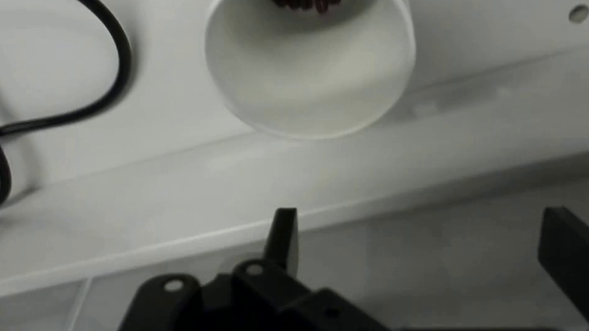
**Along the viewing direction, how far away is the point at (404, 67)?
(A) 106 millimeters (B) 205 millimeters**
(B) 205 millimeters

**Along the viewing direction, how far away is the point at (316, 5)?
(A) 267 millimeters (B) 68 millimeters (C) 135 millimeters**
(A) 267 millimeters

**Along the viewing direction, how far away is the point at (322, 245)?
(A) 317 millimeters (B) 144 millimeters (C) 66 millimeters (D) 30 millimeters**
(A) 317 millimeters

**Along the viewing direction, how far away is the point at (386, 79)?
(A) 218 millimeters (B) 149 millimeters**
(A) 218 millimeters

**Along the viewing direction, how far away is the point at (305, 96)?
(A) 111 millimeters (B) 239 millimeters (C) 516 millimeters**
(B) 239 millimeters

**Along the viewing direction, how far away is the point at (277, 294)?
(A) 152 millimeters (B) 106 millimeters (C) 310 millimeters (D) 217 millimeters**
(B) 106 millimeters

